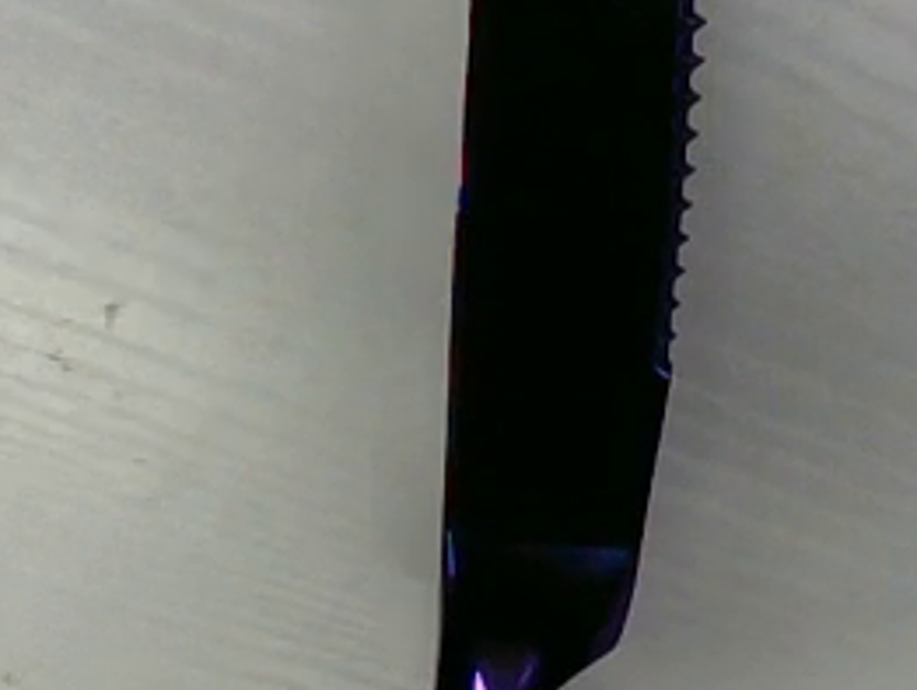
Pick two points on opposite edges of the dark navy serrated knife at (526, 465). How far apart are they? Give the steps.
Real span: about 2.0 cm
Edges: (449, 461), (652, 473)
Span in the image = sqrt((652 - 449)^2 + (473 - 461)^2) = 203 px
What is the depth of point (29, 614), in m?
0.16
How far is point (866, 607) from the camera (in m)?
0.16
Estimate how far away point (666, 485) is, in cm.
15.4
